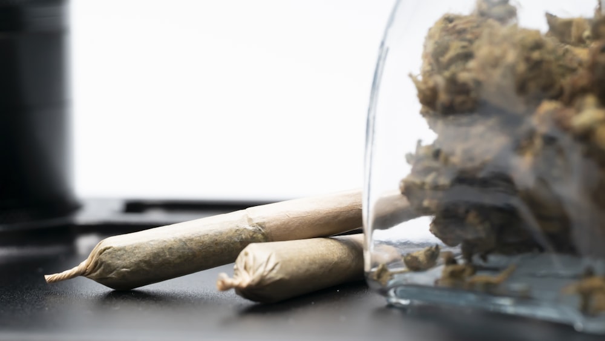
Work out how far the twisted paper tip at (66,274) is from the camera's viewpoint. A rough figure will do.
227 millimeters
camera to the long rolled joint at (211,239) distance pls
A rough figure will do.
228 millimeters
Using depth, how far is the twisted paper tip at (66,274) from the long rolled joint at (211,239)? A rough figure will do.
33 millimeters
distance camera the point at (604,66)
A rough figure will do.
186 millimeters
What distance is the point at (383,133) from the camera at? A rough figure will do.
210 millimeters
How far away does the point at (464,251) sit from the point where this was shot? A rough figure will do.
200 millimeters
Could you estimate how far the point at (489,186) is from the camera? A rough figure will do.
194 millimeters
